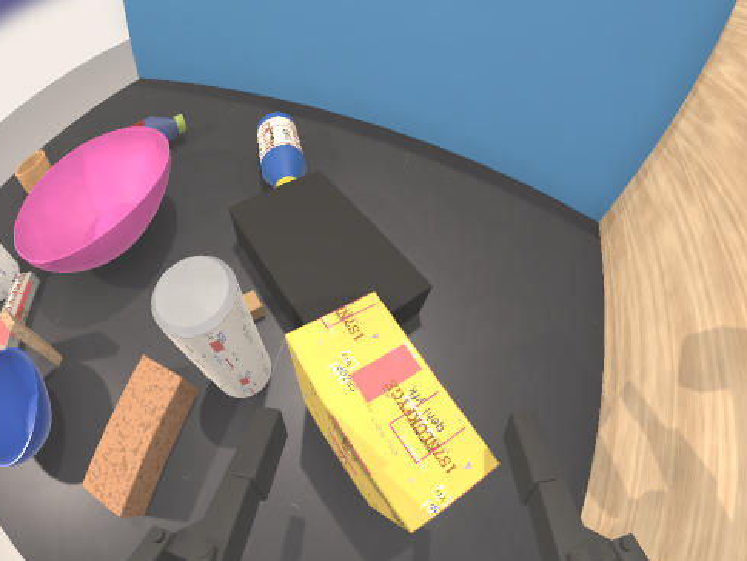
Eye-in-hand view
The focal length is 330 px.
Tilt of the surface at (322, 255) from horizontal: 0 degrees
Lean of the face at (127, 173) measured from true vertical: 44 degrees
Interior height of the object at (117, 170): 8.2 centimeters
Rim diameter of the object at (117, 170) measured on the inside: 21.6 centimeters
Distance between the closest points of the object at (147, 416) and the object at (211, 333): 1.9 centimeters
